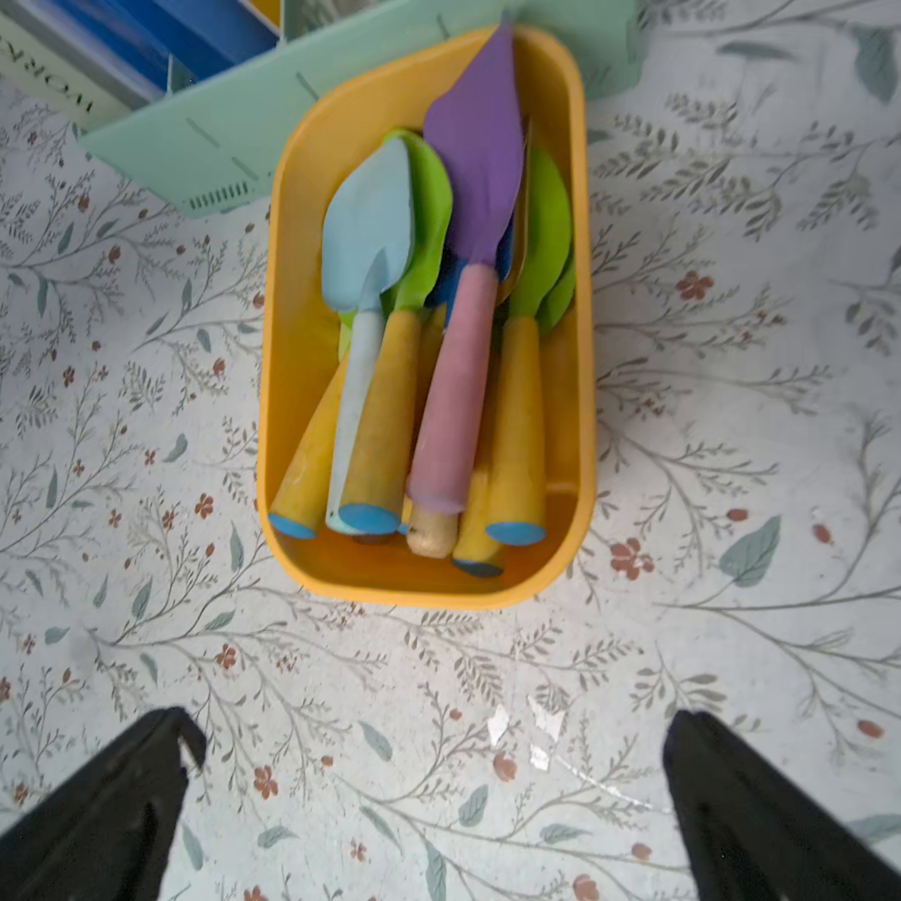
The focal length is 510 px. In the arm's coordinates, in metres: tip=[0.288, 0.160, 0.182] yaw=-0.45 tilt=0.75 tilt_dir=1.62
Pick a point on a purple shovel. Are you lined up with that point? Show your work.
Purple shovel: pixel (471, 181)
Going straight down, the gripper lands at: (581, 619)
Gap right in the image: about -0.037 m
Gap up in the image: about 0.200 m
Image right, in the arm's axes = (cos(yaw), sin(yaw)) = (cos(-0.45), sin(-0.45)) = (0.900, -0.435)
Image up, in the arm's axes = (-sin(yaw), cos(yaw)) = (0.435, 0.900)
Move = gap right * image right + gap up * image up = -0.037 * (0.900, -0.435) + 0.200 * (0.435, 0.900) = (0.054, 0.196) m
Target = tip + move = (0.288, 0.160) + (0.054, 0.196) = (0.342, 0.356) m
Distance to move = sqrt(0.054^2 + 0.196^2) = 0.203 m
Lined up (within 0.02 m)? 0.203 >= 0.02, so no
